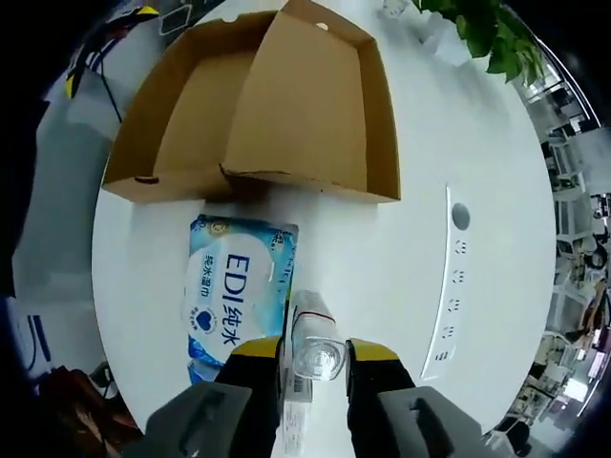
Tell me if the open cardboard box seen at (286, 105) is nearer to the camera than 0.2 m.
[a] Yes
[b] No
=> a
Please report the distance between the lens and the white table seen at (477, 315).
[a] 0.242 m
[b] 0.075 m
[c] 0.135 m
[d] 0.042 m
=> a
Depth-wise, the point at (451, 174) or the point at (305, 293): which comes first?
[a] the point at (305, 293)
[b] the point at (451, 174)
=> a
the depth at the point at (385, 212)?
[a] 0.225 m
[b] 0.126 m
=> a
